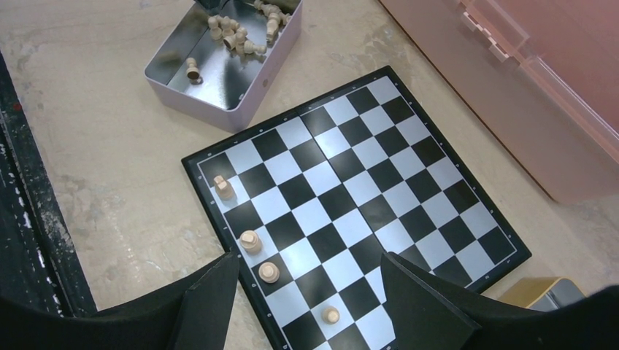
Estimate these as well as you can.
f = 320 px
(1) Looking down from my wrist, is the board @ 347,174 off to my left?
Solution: No
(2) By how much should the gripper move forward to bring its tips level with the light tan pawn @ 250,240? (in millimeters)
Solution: Roughly 101 mm
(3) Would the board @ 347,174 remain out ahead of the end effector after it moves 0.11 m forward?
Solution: Yes
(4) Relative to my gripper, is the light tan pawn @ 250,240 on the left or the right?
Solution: Left
